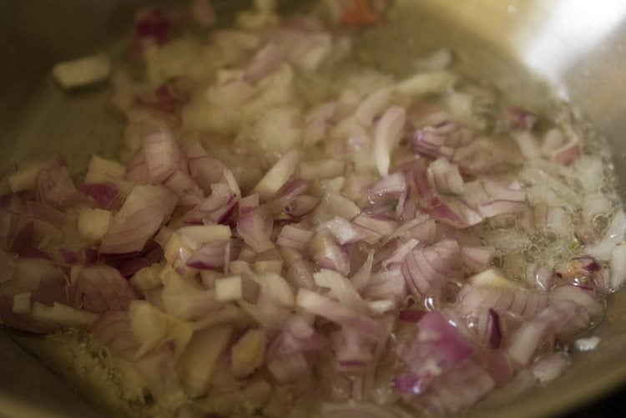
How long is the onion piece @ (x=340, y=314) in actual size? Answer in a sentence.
It comes to about 2.1cm.

